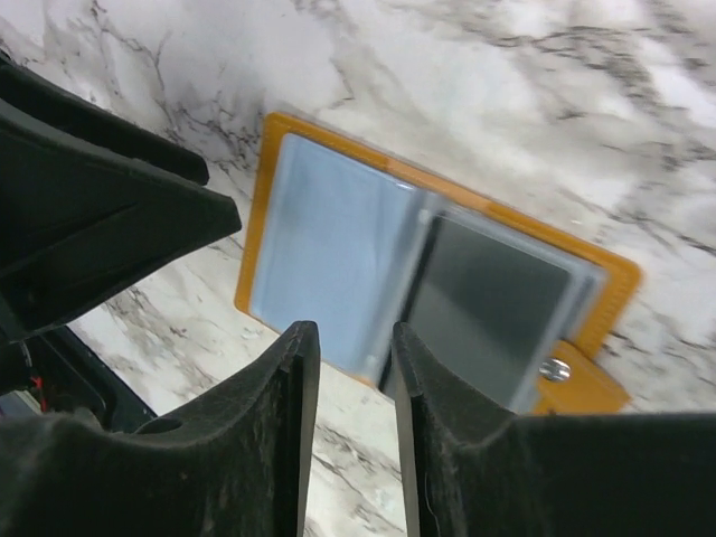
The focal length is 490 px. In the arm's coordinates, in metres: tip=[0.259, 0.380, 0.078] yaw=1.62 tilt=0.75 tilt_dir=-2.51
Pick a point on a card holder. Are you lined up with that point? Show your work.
Card holder: at (383, 246)
Going straight down, the gripper lands at: (418, 287)
Gap right in the image ≈ -0.016 m
Gap up in the image ≈ 0.015 m
Image right, in the arm's axes = (cos(yaw), sin(yaw)) = (cos(1.62), sin(1.62)) = (-0.049, 0.999)
Image up, in the arm's axes = (-sin(yaw), cos(yaw)) = (-0.999, -0.049)
Move = gap right × image right + gap up × image up = -0.016 × (-0.049, 0.999) + 0.015 × (-0.999, -0.049) = (-0.014, -0.017) m
Target = tip + move = (0.259, 0.380) + (-0.014, -0.017) = (0.245, 0.363) m
Distance to move = √((-0.014)² + (-0.017)²) = 0.022 m
Lined up (within 0.02 m)? 0.022 ≥ 0.02, so no
